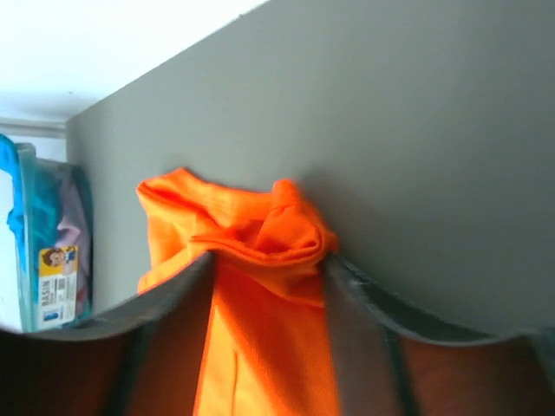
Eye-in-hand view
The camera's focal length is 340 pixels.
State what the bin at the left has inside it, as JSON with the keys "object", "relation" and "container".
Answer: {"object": "blue and pale purple fabric", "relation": "in", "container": "clear plastic bin"}
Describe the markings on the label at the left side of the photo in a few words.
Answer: A cartoon character on yellow, with dark printing on white below
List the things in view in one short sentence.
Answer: An orange cloth, a grey surface, a clear plastic bin with fabric inside, and dark gripper fingers are in view.
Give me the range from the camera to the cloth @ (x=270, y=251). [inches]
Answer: 5.9 inches
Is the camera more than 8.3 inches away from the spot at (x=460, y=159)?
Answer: nope
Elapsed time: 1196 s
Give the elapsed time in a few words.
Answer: 1196 s
